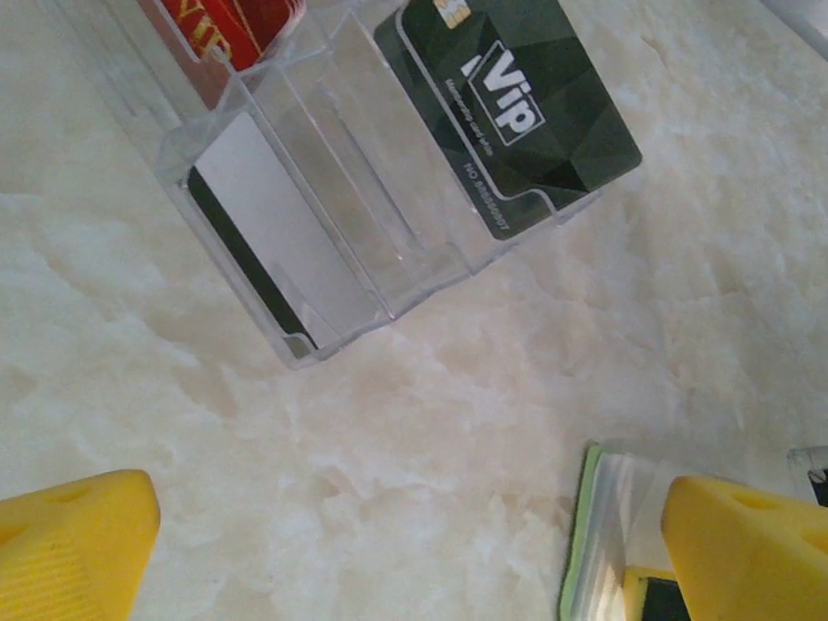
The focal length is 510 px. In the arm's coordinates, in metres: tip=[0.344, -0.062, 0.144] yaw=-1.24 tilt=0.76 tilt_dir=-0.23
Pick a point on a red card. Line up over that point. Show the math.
Red card: at (220, 26)
Where the gripper would land: (264, 445)
Offset right in the image ≈ -0.033 m
Offset up in the image ≈ 0.144 m
Image right, in the arm's axes = (cos(yaw), sin(yaw)) = (cos(-1.24), sin(-1.24)) = (0.325, -0.946)
Image up, in the arm's axes = (-sin(yaw), cos(yaw)) = (0.946, 0.325)
Move = offset right · image right + offset up · image up = -0.033 · (0.325, -0.946) + 0.144 · (0.946, 0.325) = (0.125, 0.078) m
Goal = tip + move = (0.344, -0.062) + (0.125, 0.078) = (0.469, 0.016) m
Distance to move = √(0.125² + 0.078²) = 0.147 m
Already lined up (within 0.02 m)? 0.147 ≥ 0.02, so no
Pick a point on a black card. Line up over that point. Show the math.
Black card: at (518, 117)
Where the gripper would land: (264, 445)
Offset right in the image ≈ 0.057 m
Offset up in the image ≈ 0.111 m
Image right, in the arm's axes = (cos(yaw), sin(yaw)) = (cos(-1.24), sin(-1.24)) = (0.325, -0.946)
Image up, in the arm's axes = (-sin(yaw), cos(yaw)) = (0.946, 0.325)
Move = offset right · image right + offset up · image up = 0.057 · (0.325, -0.946) + 0.111 · (0.946, 0.325) = (0.124, -0.018) m
Goal = tip + move = (0.344, -0.062) + (0.124, -0.018) = (0.468, -0.080) m
Distance to move = √(0.124² + (-0.018)²) = 0.125 m
Already lined up (within 0.02 m)? 0.125 ≥ 0.02, so no
